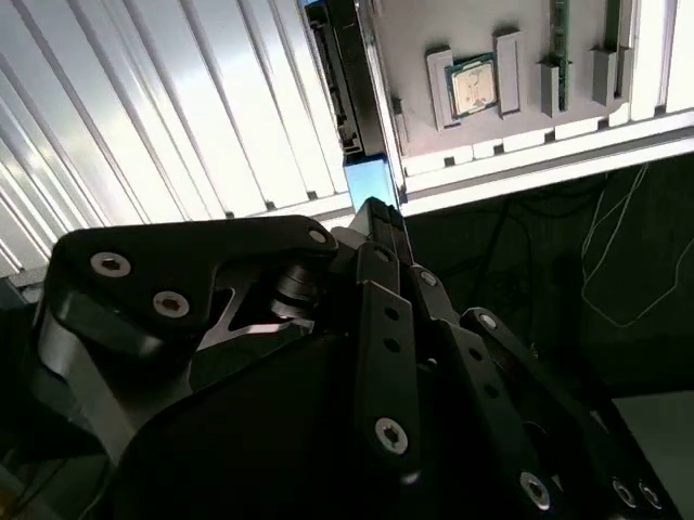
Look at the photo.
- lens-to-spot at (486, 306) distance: 1460 mm.
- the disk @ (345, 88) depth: 181 mm.
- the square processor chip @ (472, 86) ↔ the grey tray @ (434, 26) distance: 49 mm.
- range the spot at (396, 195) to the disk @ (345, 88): 54 mm.
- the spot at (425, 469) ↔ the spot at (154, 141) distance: 364 mm.
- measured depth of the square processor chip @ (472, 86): 306 mm.
